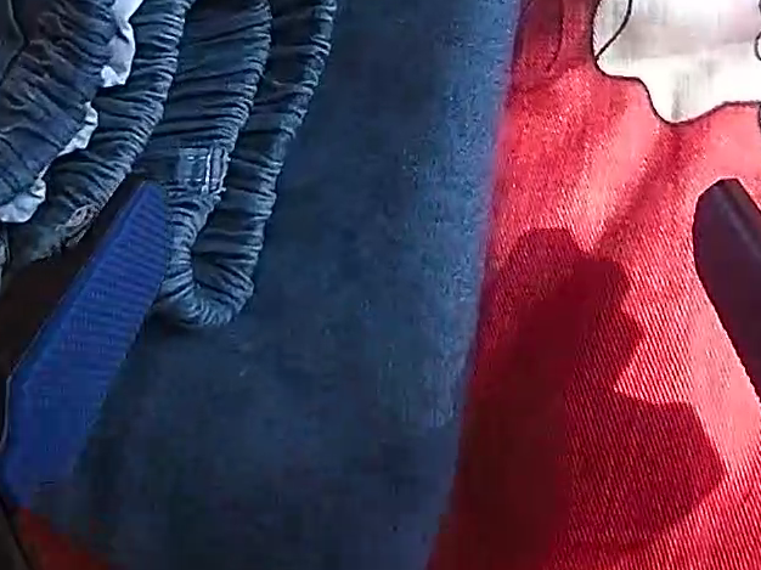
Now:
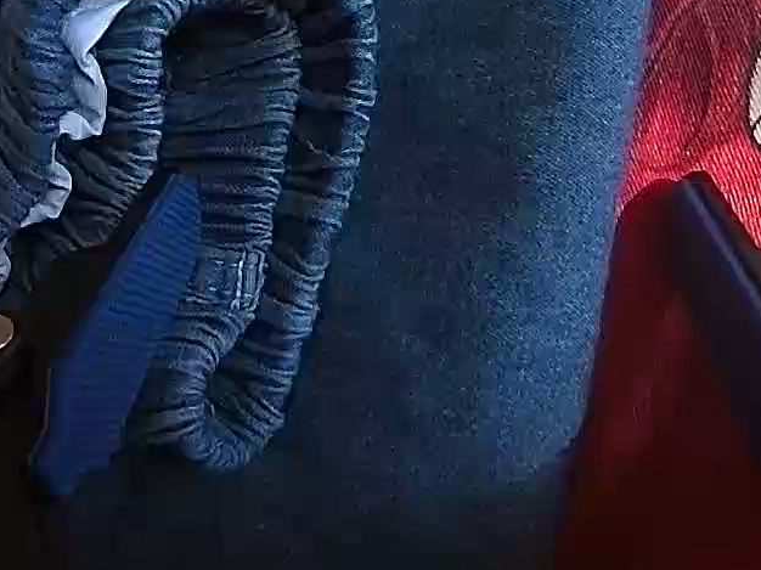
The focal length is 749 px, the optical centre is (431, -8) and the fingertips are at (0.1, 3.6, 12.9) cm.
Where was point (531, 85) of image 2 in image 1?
[438, 32]
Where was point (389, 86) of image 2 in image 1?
[337, 39]
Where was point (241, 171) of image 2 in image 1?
[219, 101]
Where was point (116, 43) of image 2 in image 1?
[150, 11]
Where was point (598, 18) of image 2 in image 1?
out of view
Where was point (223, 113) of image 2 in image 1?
[208, 65]
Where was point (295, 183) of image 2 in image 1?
[261, 110]
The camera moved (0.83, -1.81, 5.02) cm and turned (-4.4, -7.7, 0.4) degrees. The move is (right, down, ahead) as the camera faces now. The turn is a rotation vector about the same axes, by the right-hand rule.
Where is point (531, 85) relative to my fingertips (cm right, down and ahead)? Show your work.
Match in image 1: (438, 32)
Lens distortion: small
Corrected for the turn = (438, 32) rotated by (4.4, 7.7, -0.4) degrees = (539, -26)
Disparity in y = -26 - 85 = -111 px
Pixels from centre = -26 - (-8) = -18 px
Depth = (focal length × move down - pixels from centre × move ahead) / disparity = (749 × (-1.81) - (-18) × 5.02) / (-111) = (-1355.69 - (-90.36)) / (-111) = -1265.33 / (-111) = 11.4 cm
Right of the camera = (x - centre x) × depth / focal length = (531 - 431) × 11.4 / 749 = 1.5 cm
Down from the camera = (y - centre y) × depth / focal length = (85 - (-8)) × 11.4 / 749 = 1.4 cm
Offset = (right, down, depth) - fingertips = (1.5, 1.4, 11.4) - (0.1, 3.6, 12.9) = (1.4, -2.2, -1.5) cm
Between the fingers? no
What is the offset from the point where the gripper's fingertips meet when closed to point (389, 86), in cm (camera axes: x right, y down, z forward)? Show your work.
Match in image 1: (337, 39)
Lens distortion: small
Corrected for the turn = (337, 39) rotated by (4.4, 7.7, -0.4) degrees = (438, -19)
Disparity in y = -19 - 86 = -105 px
Pixels from centre = -19 - (-8) = -11 px
Depth = (focal length × move down - pixels from centre × move ahead) / disparity = (749 × (-1.81) - (-11) × 5.02) / (-105) = (-1355.69 - (-55.22)) / (-105) = -1300.47 / (-105) = 12.4 cm
Right of the camera = (x - centre x) × depth / focal length = (389 - 431) × 12.4 / 749 = -0.7 cm
Down from the camera = (y - centre y) × depth / focal length = (86 - (-8)) × 12.4 / 749 = 1.6 cm
Offset = (right, down, depth) - fingertips = (-0.7, 1.6, 12.4) - (0.1, 3.6, 12.9) = (-0.8, -2.0, -0.5) cm
Between the fingers? no
